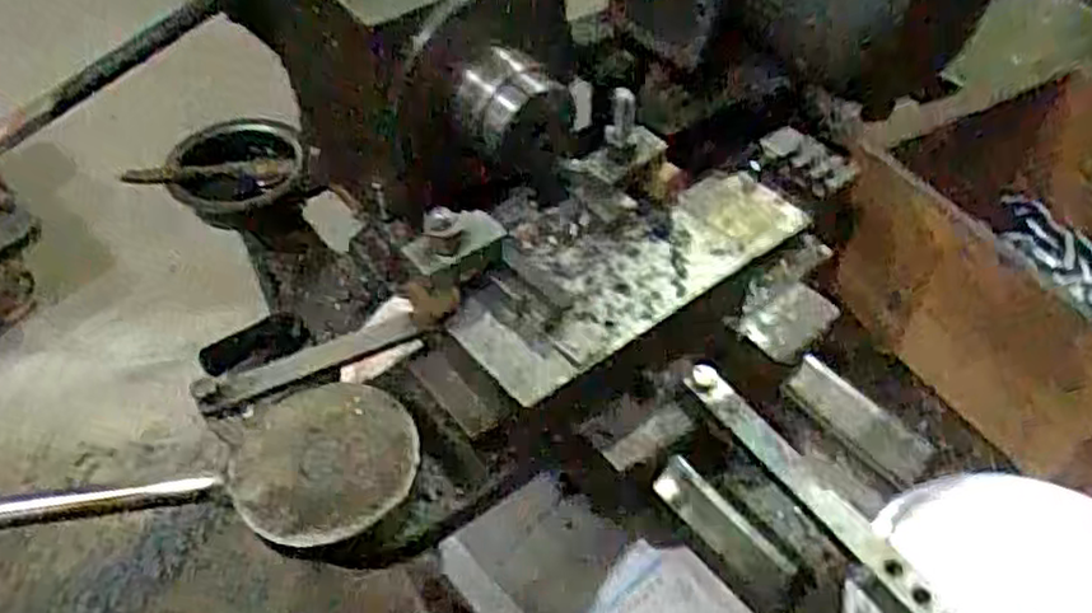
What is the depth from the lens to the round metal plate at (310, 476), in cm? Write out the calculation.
Opposite edges: (226, 462), (421, 462)
Real size across the line of sight: about 10.5 cm
Size in the image = 421 - 226 = 195 px
Focal length: about 860 px
Distance = focal length * real size / size in the image = 860 * 10.5 / 195 = 46.3 cm
